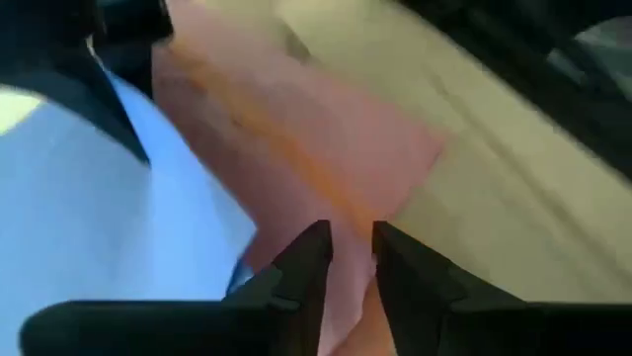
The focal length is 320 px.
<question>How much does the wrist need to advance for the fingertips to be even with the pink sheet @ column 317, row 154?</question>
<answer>about 46 millimetres</answer>
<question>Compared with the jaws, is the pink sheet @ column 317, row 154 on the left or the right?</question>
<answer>left</answer>
